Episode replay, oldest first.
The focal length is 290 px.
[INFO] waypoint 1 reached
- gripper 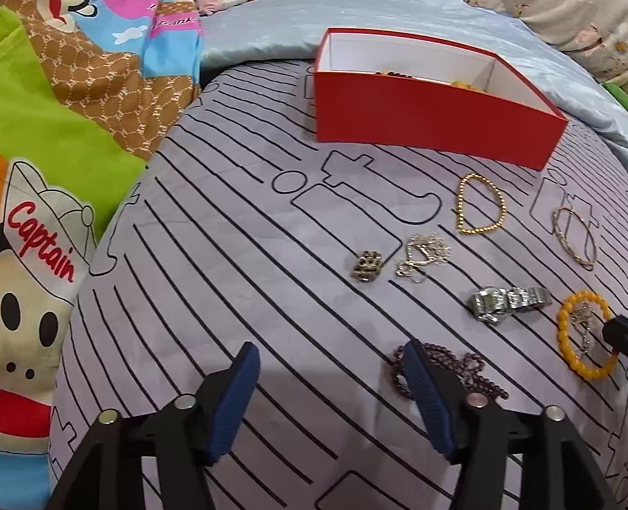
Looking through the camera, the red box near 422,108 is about 0.19 m away.
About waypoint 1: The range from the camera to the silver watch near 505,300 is 0.14 m.
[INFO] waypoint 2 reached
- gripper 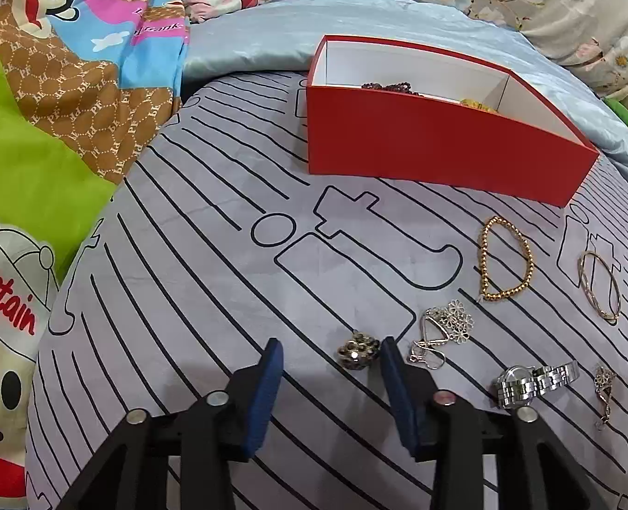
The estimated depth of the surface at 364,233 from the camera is 0.16 m.
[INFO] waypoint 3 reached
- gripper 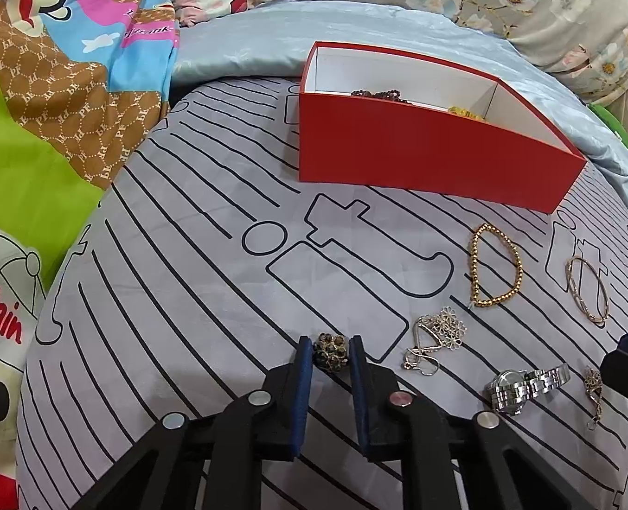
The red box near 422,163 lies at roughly 0.17 m from the camera.
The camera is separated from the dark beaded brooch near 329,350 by 0.12 m.
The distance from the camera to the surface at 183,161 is 0.20 m.
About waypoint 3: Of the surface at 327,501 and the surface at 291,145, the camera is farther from the surface at 291,145.
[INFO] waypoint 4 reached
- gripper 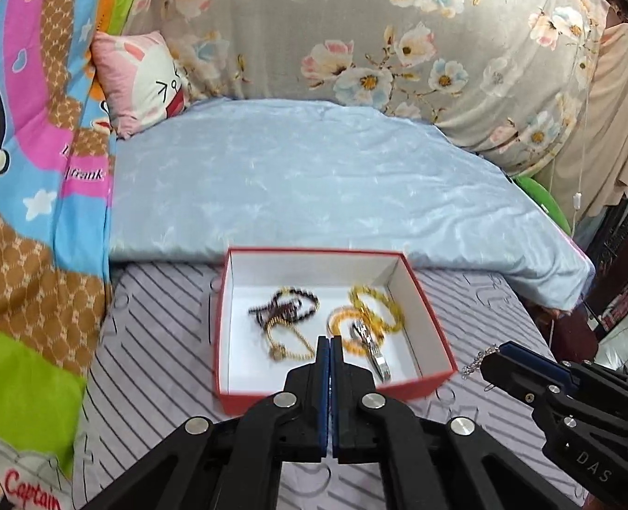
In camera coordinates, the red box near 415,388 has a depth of 0.24 m.
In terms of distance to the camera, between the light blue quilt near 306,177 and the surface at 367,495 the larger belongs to the light blue quilt near 306,177.
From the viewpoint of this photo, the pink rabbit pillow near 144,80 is 0.59 m away.
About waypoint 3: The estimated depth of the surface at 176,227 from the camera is 0.16 m.
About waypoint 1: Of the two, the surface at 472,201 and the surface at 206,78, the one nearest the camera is the surface at 472,201.
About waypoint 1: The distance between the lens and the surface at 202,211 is 0.19 m.
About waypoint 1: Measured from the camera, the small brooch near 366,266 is 0.15 m away.
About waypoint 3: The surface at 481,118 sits 0.27 m from the camera.
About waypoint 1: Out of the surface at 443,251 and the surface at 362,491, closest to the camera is the surface at 362,491.
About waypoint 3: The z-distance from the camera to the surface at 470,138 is 0.15 m.
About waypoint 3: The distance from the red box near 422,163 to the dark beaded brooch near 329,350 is 0.13 m.
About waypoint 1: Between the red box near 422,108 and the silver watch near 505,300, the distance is 0.15 m.
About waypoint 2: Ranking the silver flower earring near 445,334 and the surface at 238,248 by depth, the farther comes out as the surface at 238,248.
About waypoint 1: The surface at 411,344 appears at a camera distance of 0.11 m.
